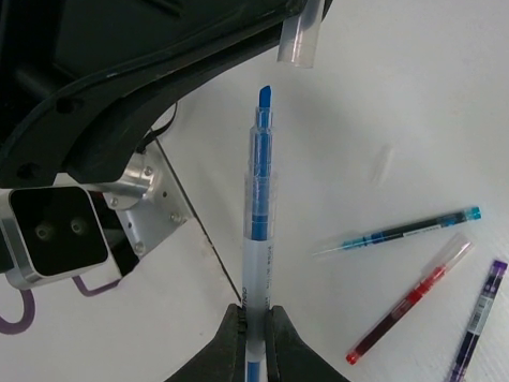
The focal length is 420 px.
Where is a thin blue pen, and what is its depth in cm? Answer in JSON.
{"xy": [260, 189], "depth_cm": 12.7}
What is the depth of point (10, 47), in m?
0.123
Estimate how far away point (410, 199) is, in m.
0.347
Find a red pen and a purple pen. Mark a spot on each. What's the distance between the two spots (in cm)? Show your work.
Red pen: at (458, 246), depth ≈ 32.9 cm
Purple pen: at (477, 321), depth ≈ 31.6 cm
Offset in the image plane ≈ 5.7 cm
Depth offset = 32.9 - 31.6 = 1.3 cm
Distance = √(offset in the image plane² + depth offset²) = √(5.7² + 1.3²) = 5.8 cm
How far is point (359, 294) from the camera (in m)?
0.365
